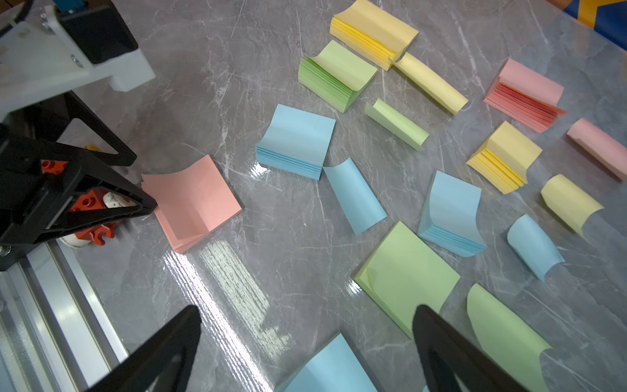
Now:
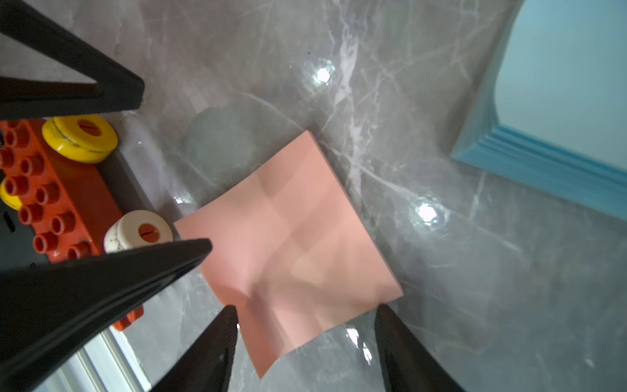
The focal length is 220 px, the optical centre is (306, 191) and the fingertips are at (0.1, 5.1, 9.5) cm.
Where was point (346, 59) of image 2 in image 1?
[223, 132]
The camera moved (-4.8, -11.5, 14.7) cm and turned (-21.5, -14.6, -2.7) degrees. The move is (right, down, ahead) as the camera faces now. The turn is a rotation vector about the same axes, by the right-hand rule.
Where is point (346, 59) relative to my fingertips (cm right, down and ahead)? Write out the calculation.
In image 1: (223, 132)
Lens distortion: small
Corrected for the turn = (223, 132) rotated by (21.5, 14.6, 2.7) degrees = (279, 33)
Disparity in x = 279 - 346 = -67 px
Pixels from centre = 279 - 306 = -27 px
Depth = (focal length * move right - pixels from centre * move ahead) / disparity = (220 * (-4.8) - (-27) * 14.7) / (-67) = (-1056 - (-396.9)) / (-67) = -659.1 / (-67) = 9.8 cm
Right of the camera ≈ 1.8 cm
Down from the camera ≈ -5.4 cm
Offset = (right, down, depth) - fingertips = (1.8, -5.4, 9.8) - (0.1, 5.1, 9.5) = (1.7, -10.5, 0.3) cm
If I closed now, would that point be between the fingertips? no
